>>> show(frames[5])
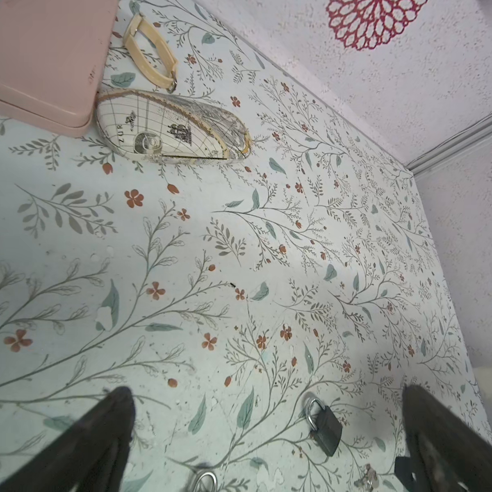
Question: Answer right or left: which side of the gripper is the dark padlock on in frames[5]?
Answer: Right.

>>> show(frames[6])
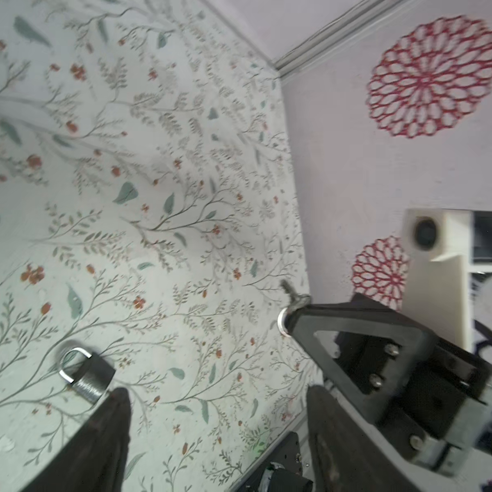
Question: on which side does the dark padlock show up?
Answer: Left.

